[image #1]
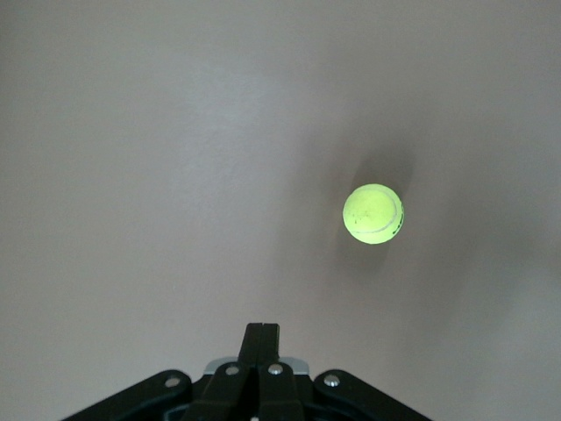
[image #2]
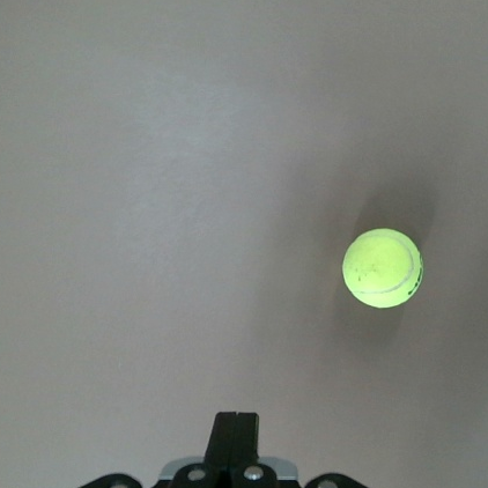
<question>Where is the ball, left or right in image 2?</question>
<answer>right</answer>
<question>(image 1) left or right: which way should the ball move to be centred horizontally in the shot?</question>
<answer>left</answer>
